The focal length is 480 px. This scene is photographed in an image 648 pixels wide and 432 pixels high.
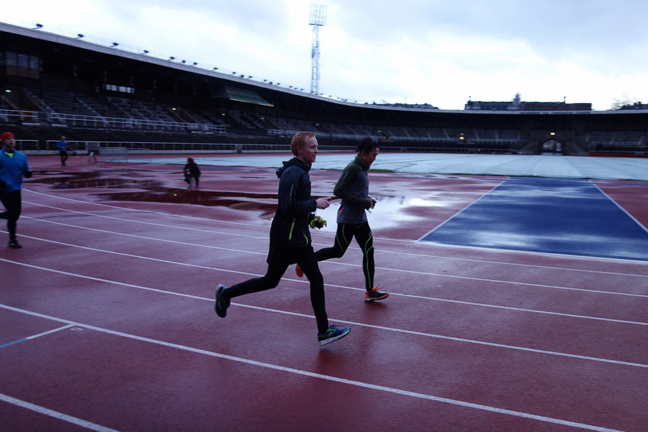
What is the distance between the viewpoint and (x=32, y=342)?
4751 millimetres

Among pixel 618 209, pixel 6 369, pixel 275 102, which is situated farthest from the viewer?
pixel 275 102

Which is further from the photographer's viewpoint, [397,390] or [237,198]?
[237,198]

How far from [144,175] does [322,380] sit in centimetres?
2335

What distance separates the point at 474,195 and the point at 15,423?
56.3ft

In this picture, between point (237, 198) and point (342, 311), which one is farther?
point (237, 198)

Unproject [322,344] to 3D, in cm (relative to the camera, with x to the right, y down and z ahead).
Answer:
(-1, 126, 466)

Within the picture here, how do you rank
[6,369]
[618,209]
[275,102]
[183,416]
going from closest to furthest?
[183,416] < [6,369] < [618,209] < [275,102]

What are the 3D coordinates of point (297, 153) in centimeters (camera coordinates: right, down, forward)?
(-25, -58, 439)

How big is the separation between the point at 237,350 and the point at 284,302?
1.51 metres

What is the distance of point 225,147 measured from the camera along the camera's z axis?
5534 cm

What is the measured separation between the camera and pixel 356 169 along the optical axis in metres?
5.72

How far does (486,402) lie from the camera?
3694 millimetres

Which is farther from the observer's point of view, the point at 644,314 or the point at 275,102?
the point at 275,102

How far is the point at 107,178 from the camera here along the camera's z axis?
74.4 ft

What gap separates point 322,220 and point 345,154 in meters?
62.8

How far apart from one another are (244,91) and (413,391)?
226ft

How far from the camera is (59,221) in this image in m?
11.6

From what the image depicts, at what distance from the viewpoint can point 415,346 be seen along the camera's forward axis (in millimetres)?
4766

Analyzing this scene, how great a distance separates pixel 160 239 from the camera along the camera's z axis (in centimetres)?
979

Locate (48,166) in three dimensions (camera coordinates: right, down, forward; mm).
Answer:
(-16740, -3041, 29083)

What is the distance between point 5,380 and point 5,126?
3874 centimetres

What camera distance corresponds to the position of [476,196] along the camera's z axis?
18.2 m
